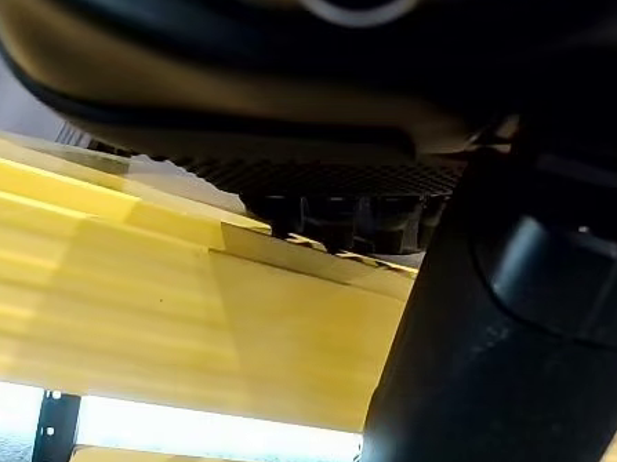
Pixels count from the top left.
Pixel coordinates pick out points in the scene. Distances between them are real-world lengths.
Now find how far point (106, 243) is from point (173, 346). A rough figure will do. 3 cm
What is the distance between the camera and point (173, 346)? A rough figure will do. 11 cm
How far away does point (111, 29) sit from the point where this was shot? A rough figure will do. 6 cm
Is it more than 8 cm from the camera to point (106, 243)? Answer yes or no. yes
